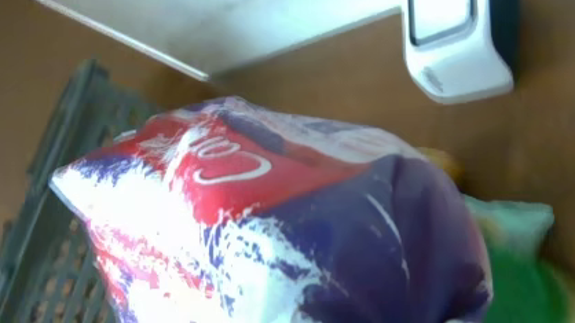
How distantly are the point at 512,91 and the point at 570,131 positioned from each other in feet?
0.230

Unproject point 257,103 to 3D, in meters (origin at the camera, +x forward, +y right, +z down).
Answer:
(0.819, -0.051, -0.104)

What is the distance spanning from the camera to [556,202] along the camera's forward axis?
314 mm

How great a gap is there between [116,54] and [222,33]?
0.326m

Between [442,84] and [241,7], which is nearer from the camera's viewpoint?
[442,84]

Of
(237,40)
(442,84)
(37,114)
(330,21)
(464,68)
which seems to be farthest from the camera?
(37,114)

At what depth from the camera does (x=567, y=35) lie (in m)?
0.355

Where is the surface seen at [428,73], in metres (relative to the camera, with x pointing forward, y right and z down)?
(0.411, 0.133, -0.083)

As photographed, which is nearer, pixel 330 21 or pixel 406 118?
pixel 406 118

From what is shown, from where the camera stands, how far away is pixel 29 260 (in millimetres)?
513

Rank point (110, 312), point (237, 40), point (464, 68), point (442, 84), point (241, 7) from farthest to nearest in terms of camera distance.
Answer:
point (237, 40) → point (241, 7) → point (110, 312) → point (442, 84) → point (464, 68)

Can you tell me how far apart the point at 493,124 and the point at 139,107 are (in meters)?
0.424

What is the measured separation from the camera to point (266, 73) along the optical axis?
83.6cm

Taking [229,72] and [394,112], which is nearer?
[394,112]

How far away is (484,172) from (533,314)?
0.173 m

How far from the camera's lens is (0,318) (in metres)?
0.495

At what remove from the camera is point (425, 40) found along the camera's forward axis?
15.79 inches

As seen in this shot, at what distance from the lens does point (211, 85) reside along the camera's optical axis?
3.492 feet

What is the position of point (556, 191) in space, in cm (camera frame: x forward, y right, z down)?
(31.7, 20.2, 2.3)

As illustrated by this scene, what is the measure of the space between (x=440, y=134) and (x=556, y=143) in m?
0.118

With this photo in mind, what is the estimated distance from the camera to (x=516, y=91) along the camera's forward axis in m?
0.378

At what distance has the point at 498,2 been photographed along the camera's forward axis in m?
0.369

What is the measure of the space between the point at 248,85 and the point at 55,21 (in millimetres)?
437
